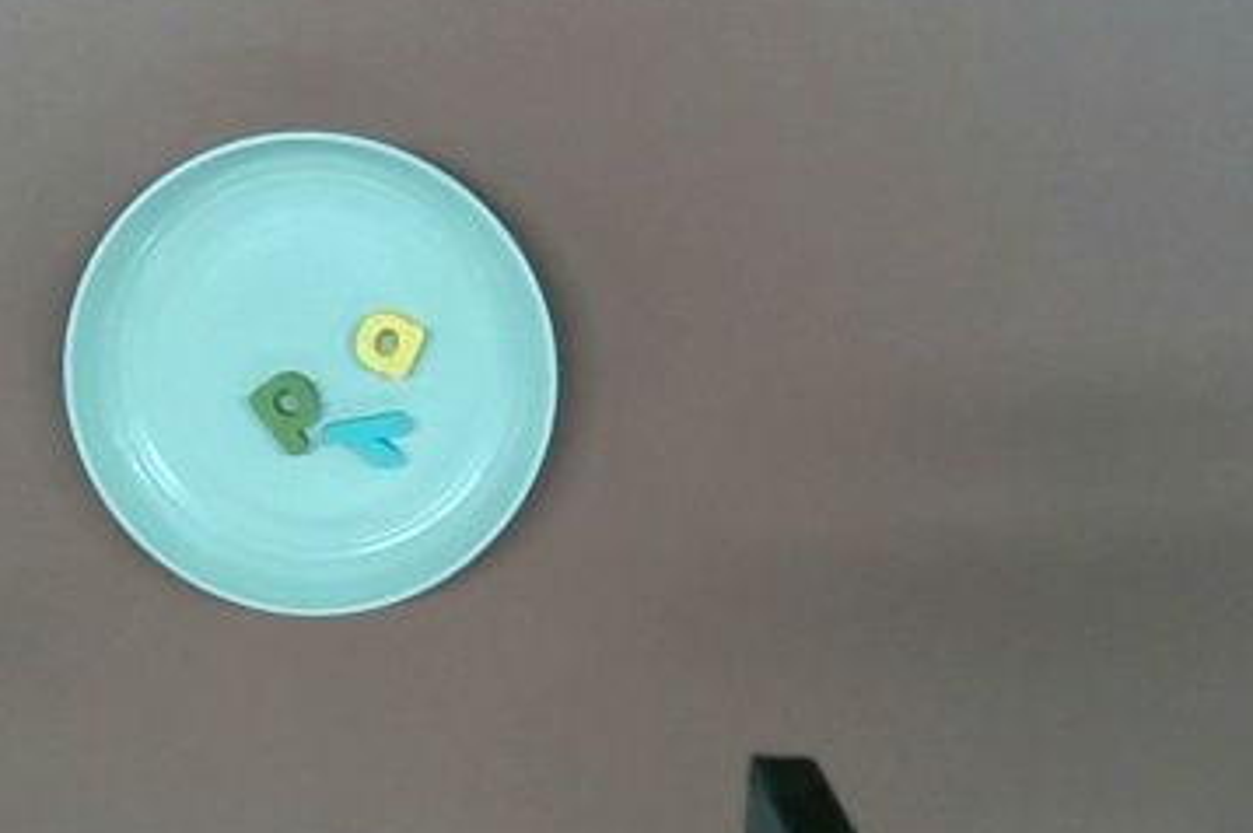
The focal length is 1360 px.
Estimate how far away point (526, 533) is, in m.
0.577
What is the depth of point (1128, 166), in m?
0.545
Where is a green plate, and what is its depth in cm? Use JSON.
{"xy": [176, 467], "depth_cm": 57.2}
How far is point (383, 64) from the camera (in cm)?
55.2
